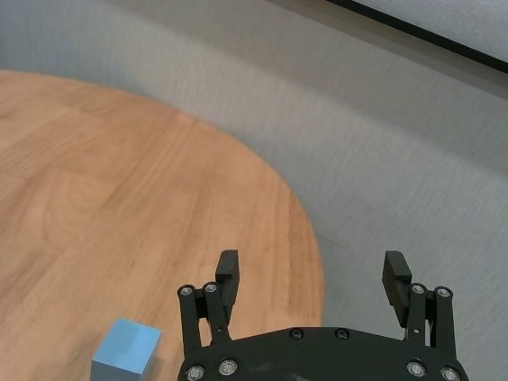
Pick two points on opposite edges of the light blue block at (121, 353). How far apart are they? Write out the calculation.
Physical span ~ 3.2 cm
Edge pixels: (100, 347), (151, 363)
Span in pixels = sqrt((151 - 100)**2 + (363 - 347)**2) = 53 px
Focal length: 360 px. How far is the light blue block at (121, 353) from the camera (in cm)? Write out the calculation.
Distance from the camera = focal length * physical span / span in pixels = 360 * 3.2 / 53 = 21.7 cm
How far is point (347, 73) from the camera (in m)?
0.506
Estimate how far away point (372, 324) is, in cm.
67.2
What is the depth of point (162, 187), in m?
0.406
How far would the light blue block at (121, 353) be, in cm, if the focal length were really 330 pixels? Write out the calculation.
Distance from the camera = focal length * physical span / span in pixels = 330 * 3.2 / 53 = 19.9 cm
